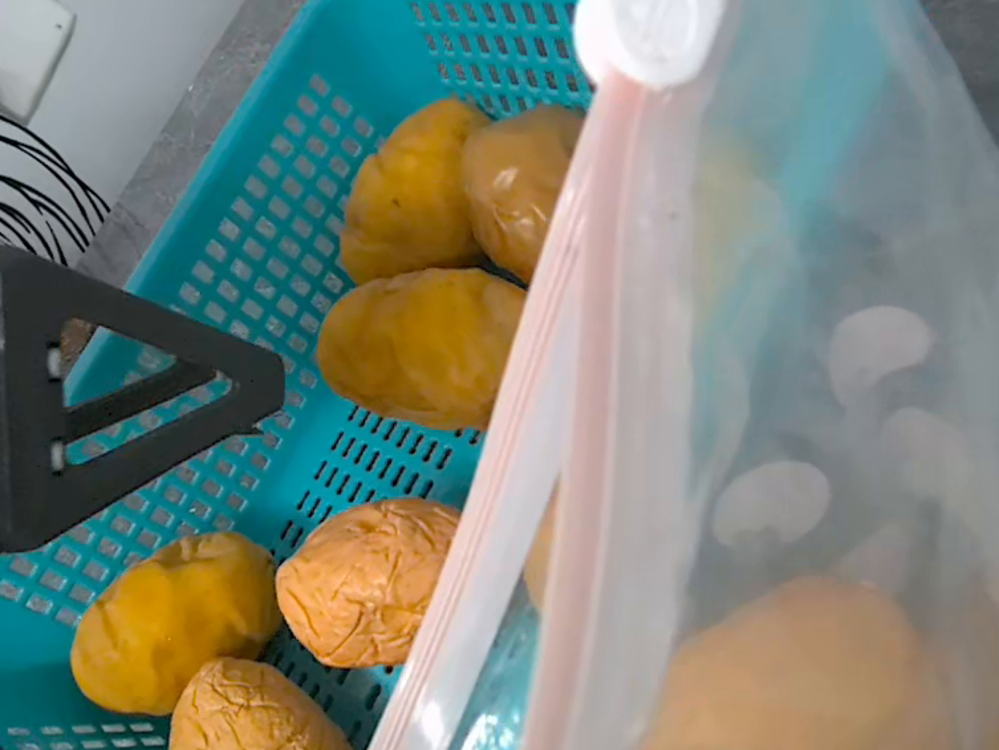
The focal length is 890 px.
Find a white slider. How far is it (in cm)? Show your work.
Location: (654, 9)
Endpoints: (576, 11), (725, 11)
Span in pixels = 725 - 576 = 149 px
Actual span ~ 1.6 cm
Distance = focal length * actual span / span in pixels = 890 * 1.6 / 149 = 9.6 cm
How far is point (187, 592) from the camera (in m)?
0.357
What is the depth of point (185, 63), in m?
0.738
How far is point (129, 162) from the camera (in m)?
0.731
